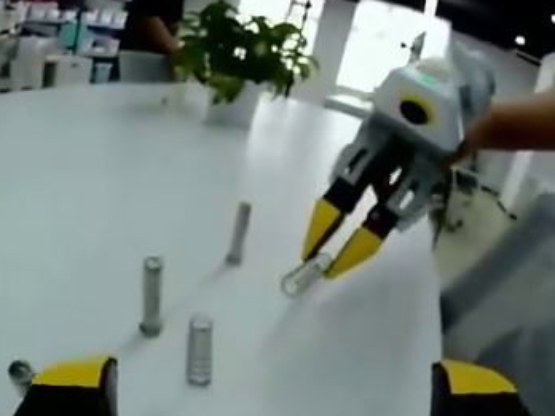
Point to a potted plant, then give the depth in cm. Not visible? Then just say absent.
(238, 50), 77.7cm
